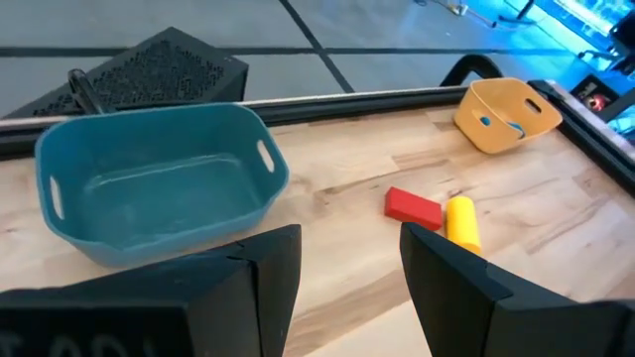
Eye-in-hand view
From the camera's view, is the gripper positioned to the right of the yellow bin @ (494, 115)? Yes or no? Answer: No
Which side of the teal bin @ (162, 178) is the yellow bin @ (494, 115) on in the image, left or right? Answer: Right
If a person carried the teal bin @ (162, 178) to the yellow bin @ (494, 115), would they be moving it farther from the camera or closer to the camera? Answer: Farther
